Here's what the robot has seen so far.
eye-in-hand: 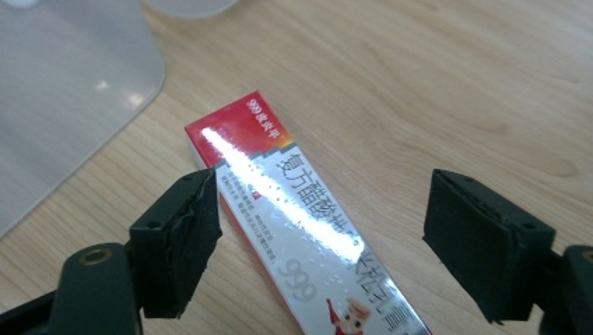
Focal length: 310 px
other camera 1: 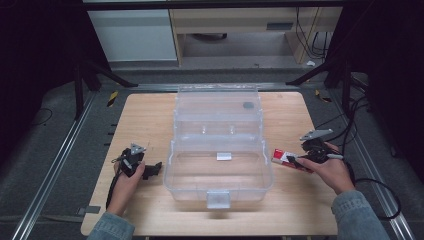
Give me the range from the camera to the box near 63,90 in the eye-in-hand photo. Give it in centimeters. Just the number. 16.9
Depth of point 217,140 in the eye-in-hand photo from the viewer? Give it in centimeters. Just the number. 14.6
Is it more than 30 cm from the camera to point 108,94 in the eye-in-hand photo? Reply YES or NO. NO
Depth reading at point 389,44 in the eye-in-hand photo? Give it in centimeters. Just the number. 19.3
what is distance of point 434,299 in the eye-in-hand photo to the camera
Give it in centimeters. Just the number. 14.0
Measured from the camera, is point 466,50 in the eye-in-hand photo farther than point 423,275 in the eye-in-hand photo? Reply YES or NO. YES
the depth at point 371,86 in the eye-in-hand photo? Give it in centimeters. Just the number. 18.1
